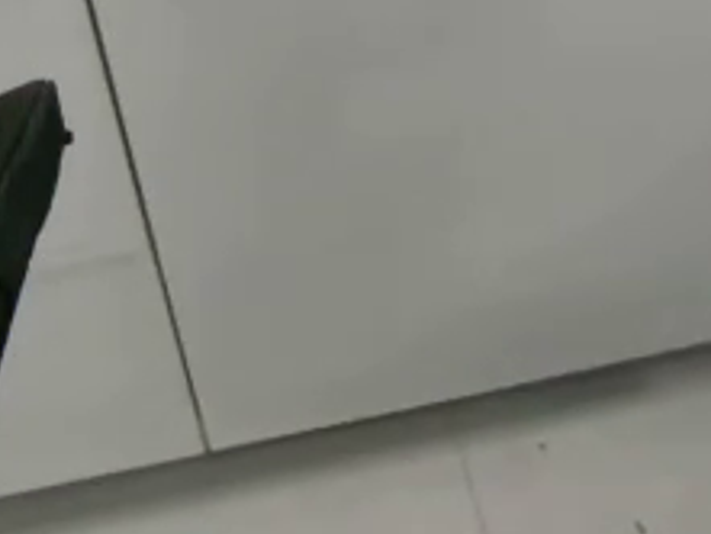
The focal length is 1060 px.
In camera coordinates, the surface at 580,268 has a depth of 537 millimeters.
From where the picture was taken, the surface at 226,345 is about 527 millimeters away.
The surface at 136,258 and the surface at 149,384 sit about 103 millimeters from each other.
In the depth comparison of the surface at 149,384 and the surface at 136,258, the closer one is the surface at 136,258.
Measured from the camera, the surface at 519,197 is 477 millimeters away.
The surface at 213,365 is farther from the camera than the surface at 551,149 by 85 millimeters.
